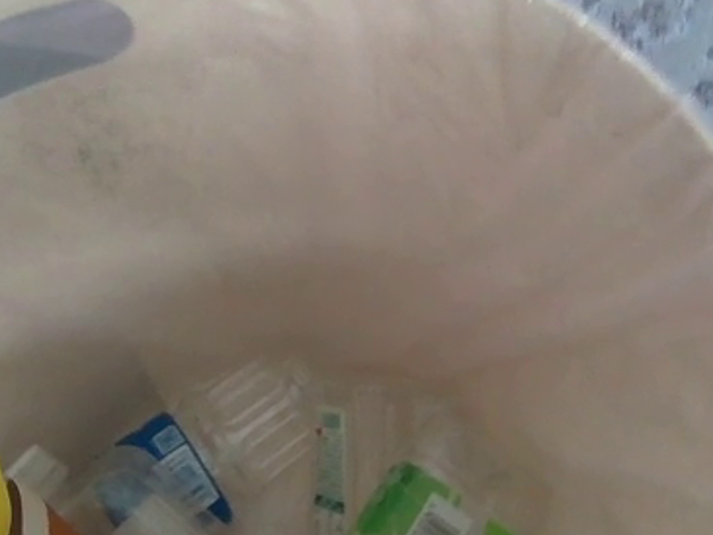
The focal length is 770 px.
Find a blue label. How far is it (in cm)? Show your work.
Pixel: (159, 436)
Opposite edges: (140, 426), (229, 505)
Size in the image = √((229 - 140)² + (505 - 426)²) = 119 px
Physical size ≈ 5.7 cm
Depth = focal length · physical size / size in the image = 770 · 5.7 / 119 = 36.9 cm
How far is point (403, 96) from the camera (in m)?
0.25
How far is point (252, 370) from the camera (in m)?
0.40
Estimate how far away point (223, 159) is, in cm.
29.3
